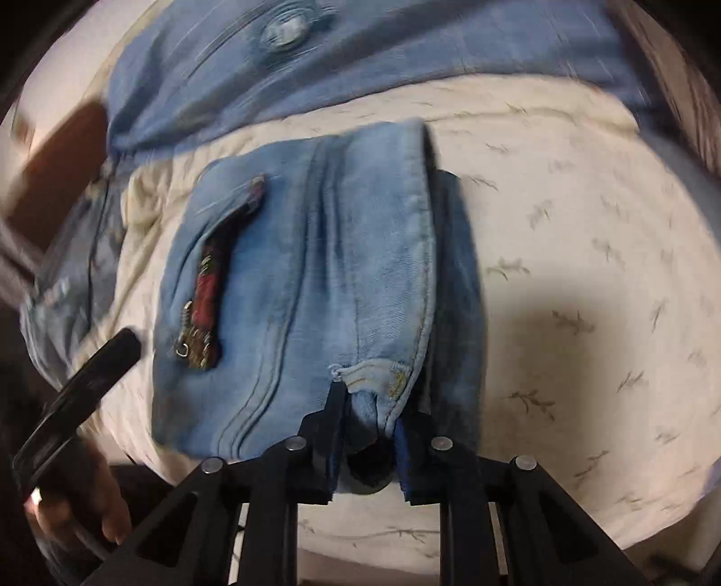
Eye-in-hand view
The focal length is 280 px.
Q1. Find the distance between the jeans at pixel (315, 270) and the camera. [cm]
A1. 13.7 cm

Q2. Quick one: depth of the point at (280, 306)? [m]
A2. 0.138 m

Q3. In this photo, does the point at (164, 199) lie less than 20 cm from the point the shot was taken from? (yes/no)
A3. No

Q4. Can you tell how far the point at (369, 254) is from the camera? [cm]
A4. 12.3 cm

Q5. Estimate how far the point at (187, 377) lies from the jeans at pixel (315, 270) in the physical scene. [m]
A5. 0.113 m

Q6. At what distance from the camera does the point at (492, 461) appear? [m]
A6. 0.070 m

